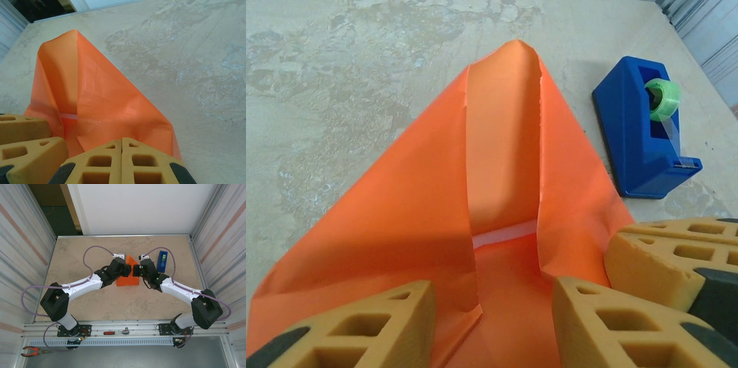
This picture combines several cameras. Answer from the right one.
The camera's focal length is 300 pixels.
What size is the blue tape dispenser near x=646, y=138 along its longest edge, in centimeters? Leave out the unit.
16
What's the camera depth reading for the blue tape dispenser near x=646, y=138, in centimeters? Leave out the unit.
31
